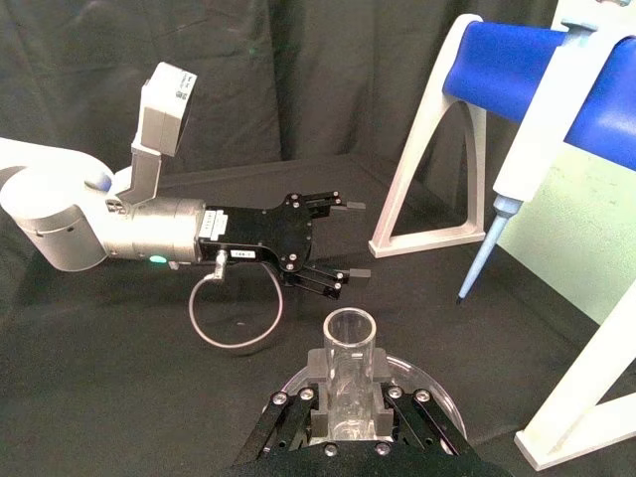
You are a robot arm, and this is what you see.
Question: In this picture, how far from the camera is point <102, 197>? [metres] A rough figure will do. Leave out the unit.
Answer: 0.32

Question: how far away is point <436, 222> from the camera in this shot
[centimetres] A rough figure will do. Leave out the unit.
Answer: 58

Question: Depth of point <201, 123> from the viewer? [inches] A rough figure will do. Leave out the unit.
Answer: 27

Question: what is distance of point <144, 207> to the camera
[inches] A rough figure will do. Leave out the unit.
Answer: 13

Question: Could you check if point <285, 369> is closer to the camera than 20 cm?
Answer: nope

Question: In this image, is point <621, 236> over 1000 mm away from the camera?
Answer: nope

